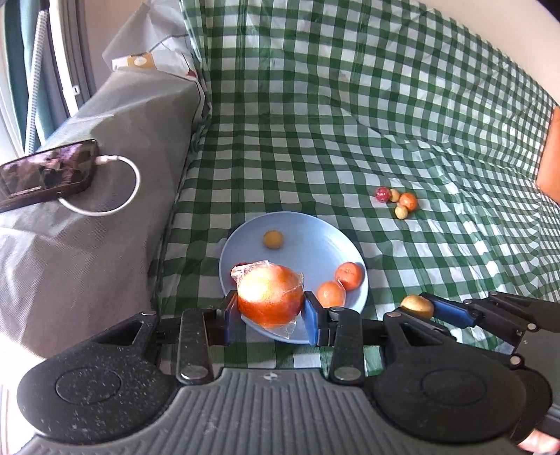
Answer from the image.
- Please tell me the depth of the spot at pixel column 200, row 358 as seen from the camera. Reply in plain English.
- The camera is separated from the spot at pixel column 200, row 358 by 6.6 cm.
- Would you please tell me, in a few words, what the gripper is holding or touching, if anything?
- An orange, round item in clear plastic
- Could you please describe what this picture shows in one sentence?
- A black two-jawed gripper holds a plastic-wrapped orange, round item over a pale plate of small round items on a green-and-white checkered cloth, with another black device at the right and grey fabric at the left.
- How far is the spot at pixel column 117, row 239 from the plastic-wrapped orange at column 270, row 298? Reply in plain English.
- Going straight from the spot at pixel column 117, row 239 to the plastic-wrapped orange at column 270, row 298 covers 17.4 cm.
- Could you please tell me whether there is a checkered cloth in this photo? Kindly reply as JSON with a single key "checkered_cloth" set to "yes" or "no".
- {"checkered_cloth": "yes"}
